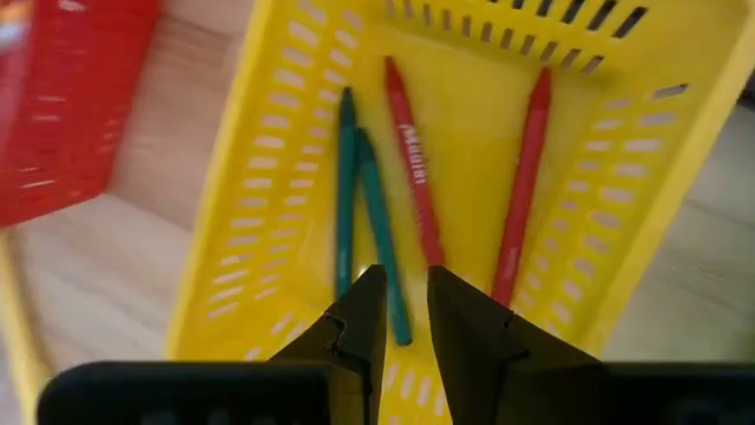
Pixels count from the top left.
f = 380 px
1. camera image wise should i go up or down to be aiming at the yellow bin located at x=295, y=188
up
2. Along the approach direction, how far is the yellow bin located at x=295, y=188 past the fingertips? Answer in meters. Round it.
0.05 meters
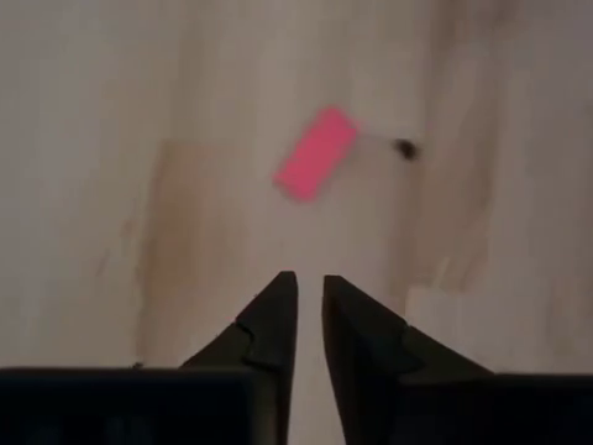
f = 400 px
3. camera image wise should i go up or down to be aiming at the pink eraser
up
4. Along the approach direction, how far is the pink eraser past the fingertips? Answer in meters. Round it.
0.11 meters
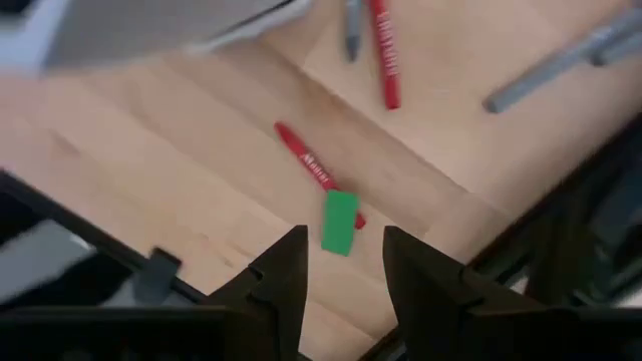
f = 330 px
5. Along the approach direction, how far is the red crayon located at x=308, y=164 past the fingertips? Answer in meters. Round it.
0.10 meters
